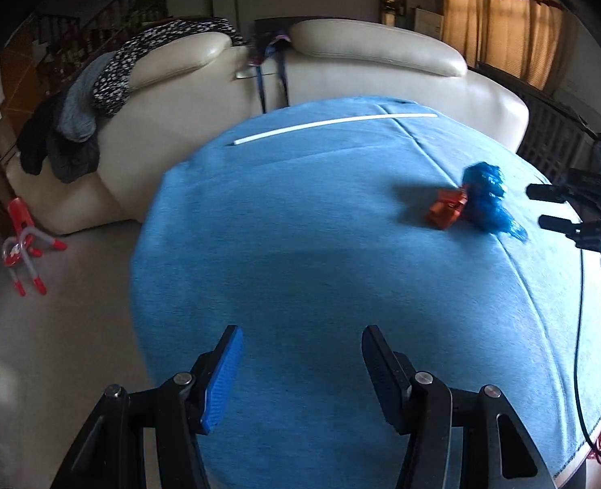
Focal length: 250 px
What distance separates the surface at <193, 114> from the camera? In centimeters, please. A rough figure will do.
62 cm
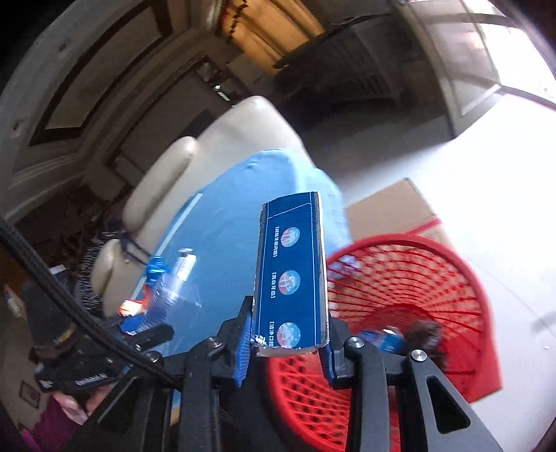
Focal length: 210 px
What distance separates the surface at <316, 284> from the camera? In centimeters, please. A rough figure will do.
9 cm
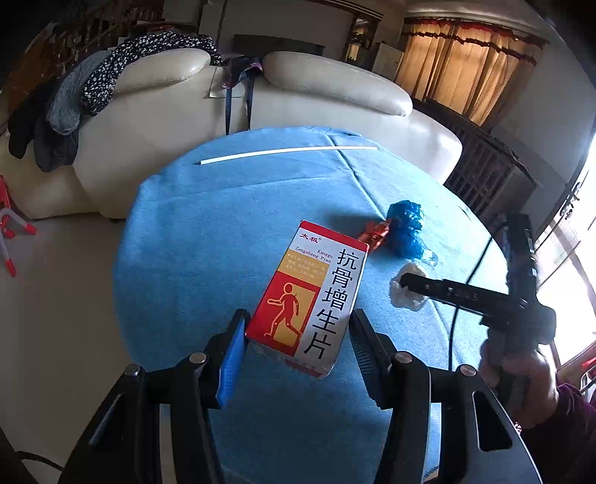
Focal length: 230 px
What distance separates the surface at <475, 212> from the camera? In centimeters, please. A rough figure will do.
155 cm
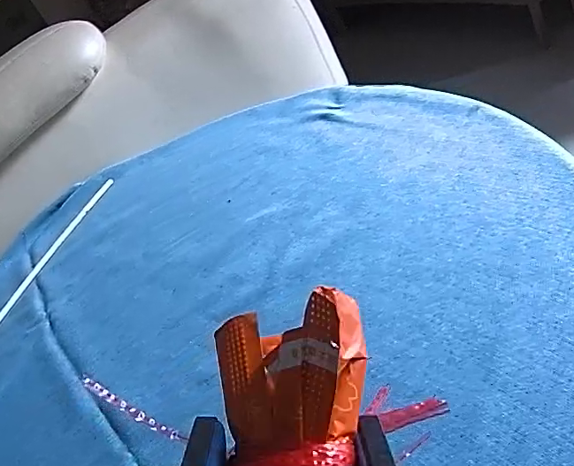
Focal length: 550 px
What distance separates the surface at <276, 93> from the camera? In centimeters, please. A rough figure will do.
91 cm
